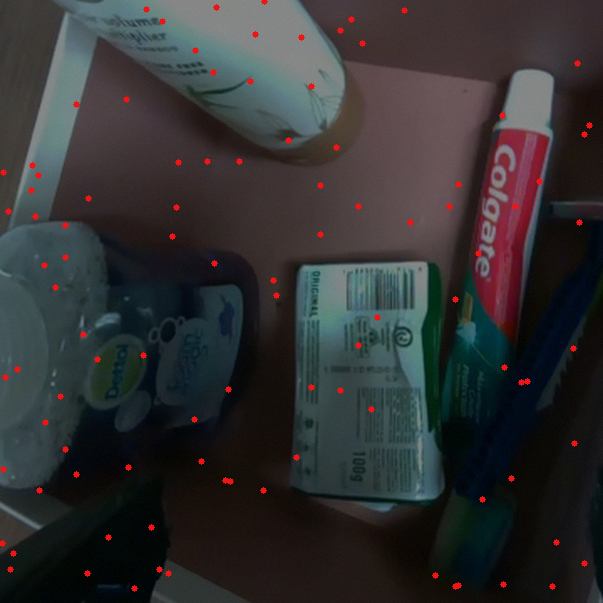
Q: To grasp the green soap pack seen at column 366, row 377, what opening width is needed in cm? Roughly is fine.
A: 5 centimetres
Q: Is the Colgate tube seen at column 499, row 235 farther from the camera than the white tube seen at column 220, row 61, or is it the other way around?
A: The Colgate tube
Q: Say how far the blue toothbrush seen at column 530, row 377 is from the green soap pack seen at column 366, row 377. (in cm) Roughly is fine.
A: 6 centimetres
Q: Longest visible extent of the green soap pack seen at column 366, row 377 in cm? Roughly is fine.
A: 9 centimetres
